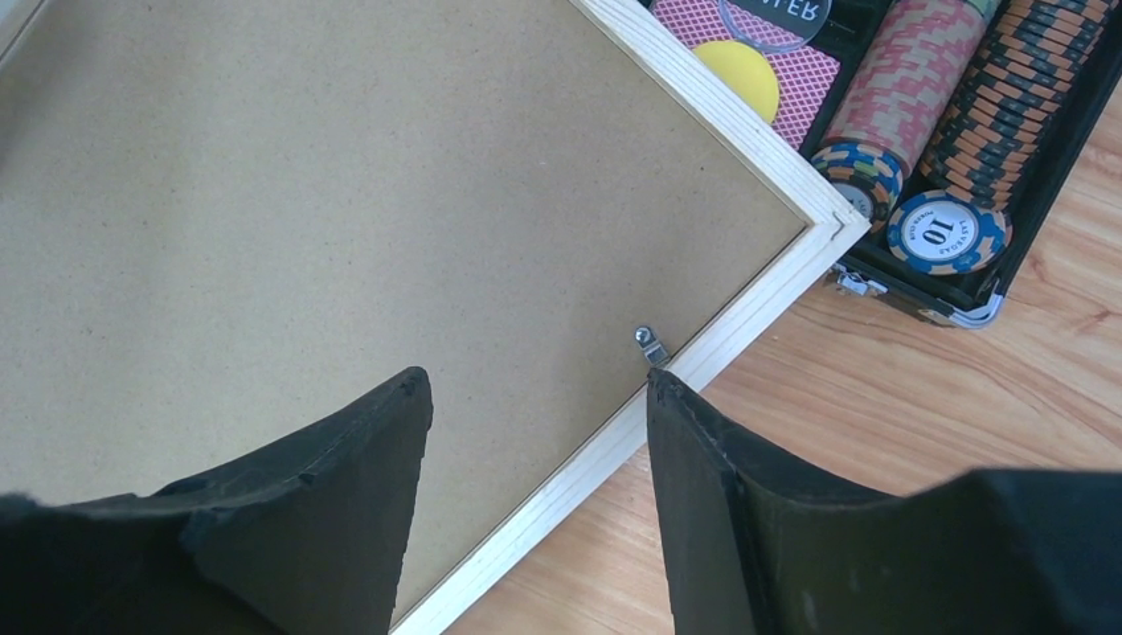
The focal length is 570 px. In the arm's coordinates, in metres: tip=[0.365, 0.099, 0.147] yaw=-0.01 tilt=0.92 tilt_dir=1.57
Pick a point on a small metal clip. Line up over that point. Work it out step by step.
Small metal clip: pixel (652, 347)
Spot straight below the gripper: (547, 366)
Offset right in the image ≈ 0.043 m
Offset up in the image ≈ 0.008 m
Image right, in the arm's axes = (cos(yaw), sin(yaw)) = (cos(-0.01), sin(-0.01)) = (1.000, -0.010)
Image up, in the arm's axes = (-sin(yaw), cos(yaw)) = (0.010, 1.000)
Move = offset right × image right + offset up × image up = 0.043 × (1.000, -0.010) + 0.008 × (0.010, 1.000) = (0.043, 0.008) m
New position = tip + move = (0.365, 0.099) + (0.043, 0.008) = (0.408, 0.107) m
Distance to move = √(0.043² + 0.008²) = 0.044 m
Lined up before the move (within 0.02 m)? 0.044 ≥ 0.02, so no
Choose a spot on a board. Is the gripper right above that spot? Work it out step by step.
Board: pixel (336, 195)
Spot straight below the gripper: (547, 366)
Offset right in the image ≈ -0.092 m
Offset up in the image ≈ 0.075 m
Image right, in the arm's axes = (cos(yaw), sin(yaw)) = (cos(-0.01), sin(-0.01)) = (1.000, -0.010)
Image up, in the arm's axes = (-sin(yaw), cos(yaw)) = (0.010, 1.000)
Move = offset right × image right + offset up × image up = -0.092 × (1.000, -0.010) + 0.075 × (0.010, 1.000) = (-0.091, 0.076) m
New position = tip + move = (0.365, 0.099) + (-0.091, 0.076) = (0.274, 0.175) m
Distance to move = √((-0.091)² + 0.076²) = 0.119 m
Lined up (within 0.02 m)? 0.119 ≥ 0.02, so no
